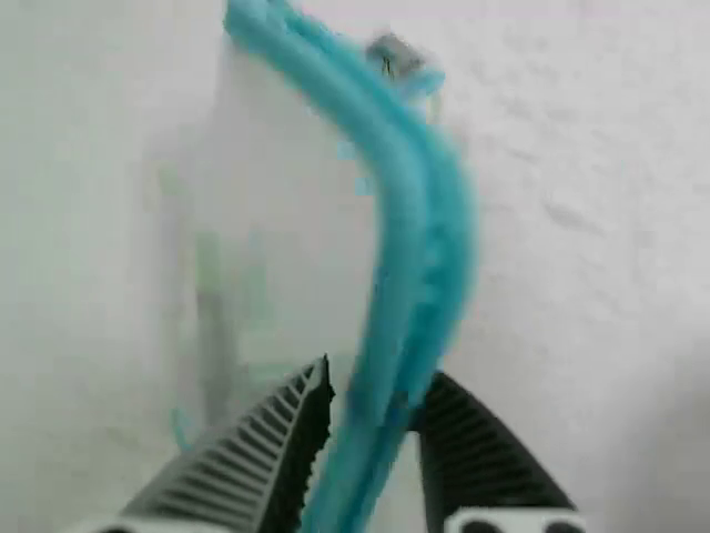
**Question:** How far is the spot at (140, 318) from where the picture was taken (centimetres)? No need to be exact.
**Answer:** 27 centimeters

**Question:** Between the spot at (229, 398) and the spot at (529, 170), what's closest to the camera?
**Answer:** The spot at (229, 398)

**Question:** The spot at (111, 134) — depth (centimetres)? No need to be exact.
**Answer:** 28 centimeters

